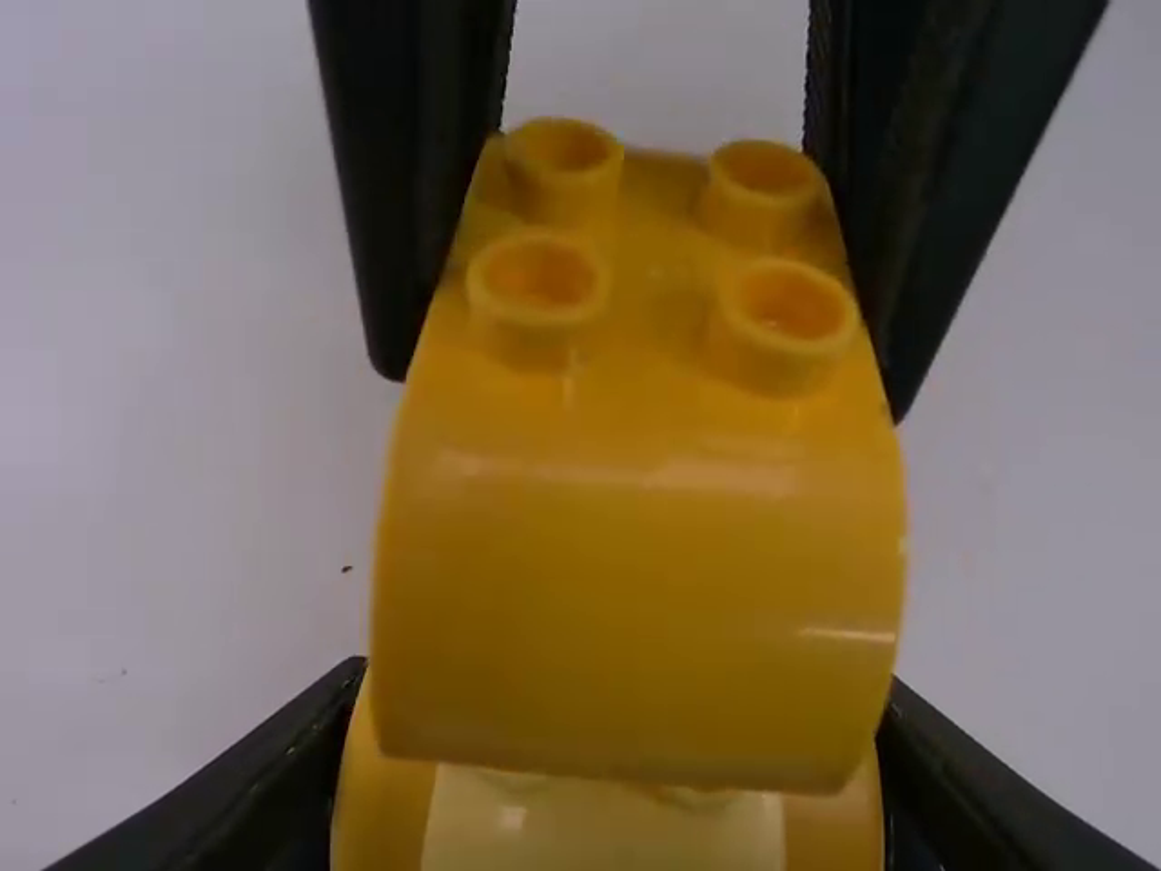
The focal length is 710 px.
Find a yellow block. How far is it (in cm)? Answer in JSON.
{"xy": [639, 561], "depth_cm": 4.4}
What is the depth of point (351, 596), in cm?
11.3
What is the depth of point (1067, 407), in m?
0.13
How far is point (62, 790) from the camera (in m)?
0.10
